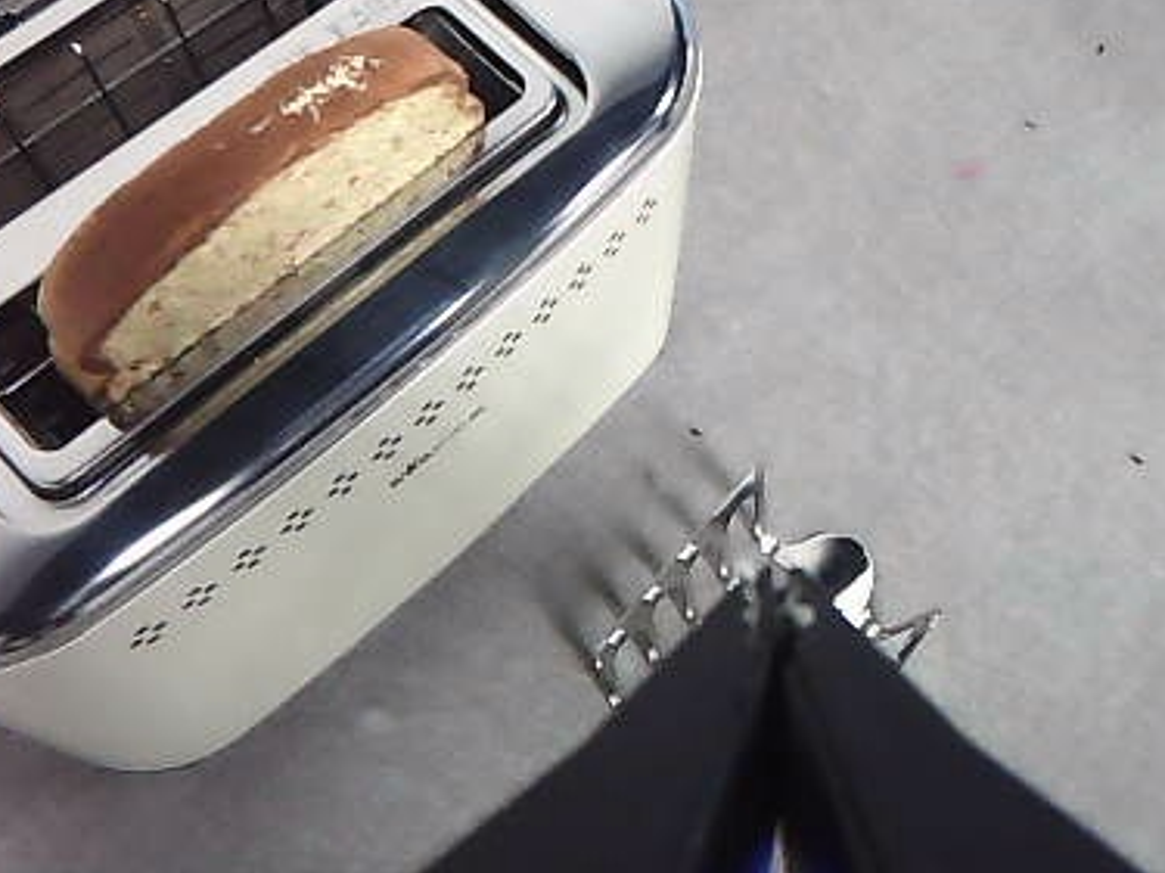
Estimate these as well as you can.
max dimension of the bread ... 4 inches.
